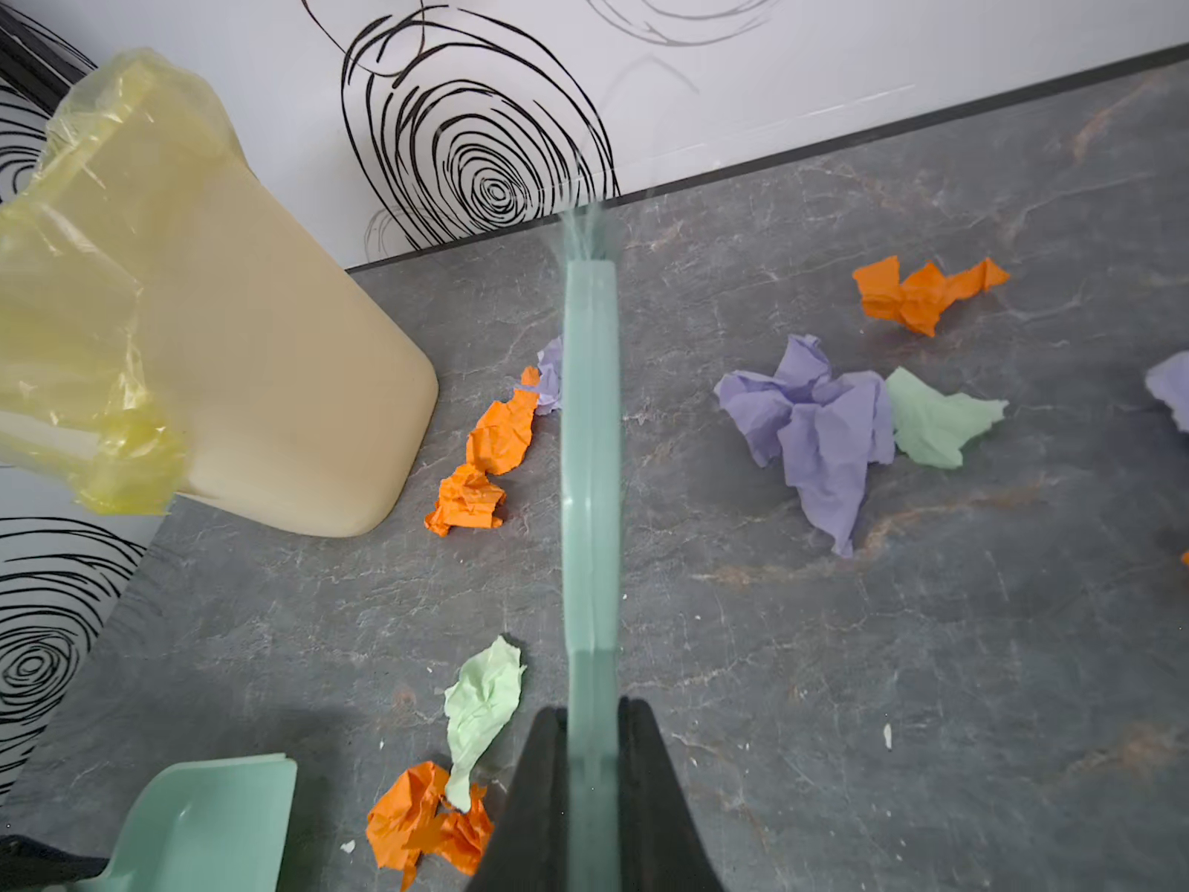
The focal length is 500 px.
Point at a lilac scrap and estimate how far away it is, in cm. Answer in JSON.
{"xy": [816, 419], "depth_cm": 27.3}
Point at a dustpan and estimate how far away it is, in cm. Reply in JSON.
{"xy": [206, 825], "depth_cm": 34.6}
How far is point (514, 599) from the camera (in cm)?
34.1
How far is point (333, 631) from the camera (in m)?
0.403
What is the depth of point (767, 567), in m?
0.278
